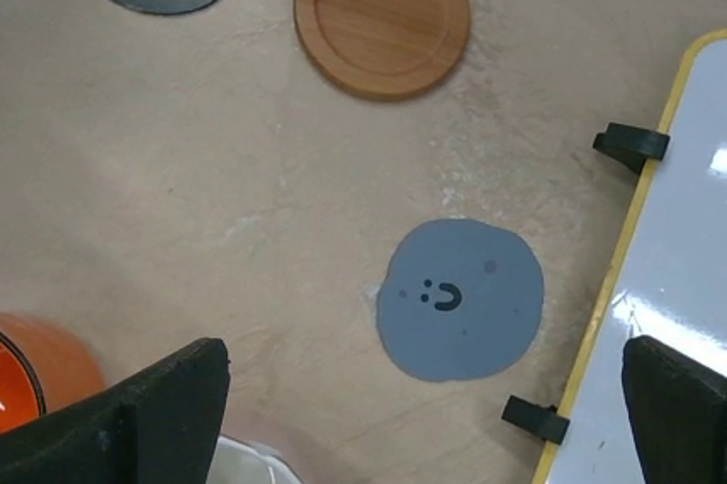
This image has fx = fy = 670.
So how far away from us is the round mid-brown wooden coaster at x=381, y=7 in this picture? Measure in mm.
It's roughly 340 mm from the lens.
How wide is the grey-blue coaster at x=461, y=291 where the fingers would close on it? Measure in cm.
Somewhere near 8.6 cm.
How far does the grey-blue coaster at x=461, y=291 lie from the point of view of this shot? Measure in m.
I'd estimate 0.342 m.
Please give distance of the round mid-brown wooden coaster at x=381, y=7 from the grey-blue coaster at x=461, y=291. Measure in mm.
Best guess: 150 mm.
